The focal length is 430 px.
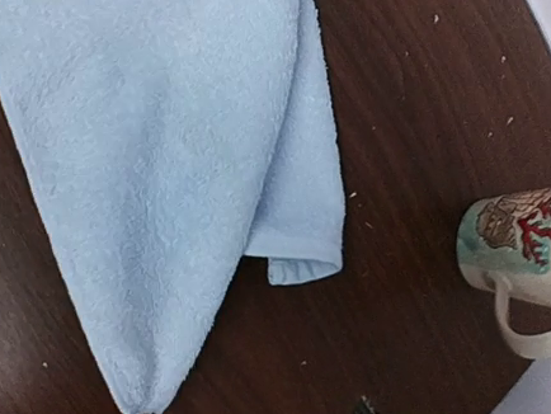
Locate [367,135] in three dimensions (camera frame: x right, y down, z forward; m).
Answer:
(0.062, -0.048, 0.283)

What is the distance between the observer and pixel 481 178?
32.4 centimetres

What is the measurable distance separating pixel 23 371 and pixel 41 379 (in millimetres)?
11

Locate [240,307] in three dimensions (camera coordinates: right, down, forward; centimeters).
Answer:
(-2.0, 5.9, 24.7)

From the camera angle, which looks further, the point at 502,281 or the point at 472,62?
the point at 472,62

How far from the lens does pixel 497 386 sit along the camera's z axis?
32.9 centimetres

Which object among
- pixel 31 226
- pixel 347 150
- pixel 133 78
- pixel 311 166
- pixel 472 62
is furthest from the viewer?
pixel 472 62

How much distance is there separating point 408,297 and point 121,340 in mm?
193

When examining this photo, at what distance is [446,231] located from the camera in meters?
0.31

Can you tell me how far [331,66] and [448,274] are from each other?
0.17 m

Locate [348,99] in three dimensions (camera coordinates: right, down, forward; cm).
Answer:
(4.9, -7.1, 27.9)

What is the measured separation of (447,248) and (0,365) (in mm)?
309

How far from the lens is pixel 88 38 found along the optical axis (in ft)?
0.72

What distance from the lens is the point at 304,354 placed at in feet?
0.86

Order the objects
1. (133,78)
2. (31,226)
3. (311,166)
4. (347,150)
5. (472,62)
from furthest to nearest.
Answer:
(472,62) → (347,150) → (311,166) → (133,78) → (31,226)

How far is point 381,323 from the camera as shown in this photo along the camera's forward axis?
11.14 inches

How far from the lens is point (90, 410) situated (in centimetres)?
21.2

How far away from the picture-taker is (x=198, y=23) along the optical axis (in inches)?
9.50

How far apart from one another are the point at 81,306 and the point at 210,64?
0.504 ft

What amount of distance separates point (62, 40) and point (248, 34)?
109 mm

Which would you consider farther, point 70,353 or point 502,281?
point 502,281

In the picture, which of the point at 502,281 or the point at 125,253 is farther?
the point at 502,281

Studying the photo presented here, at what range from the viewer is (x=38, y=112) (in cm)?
20.7
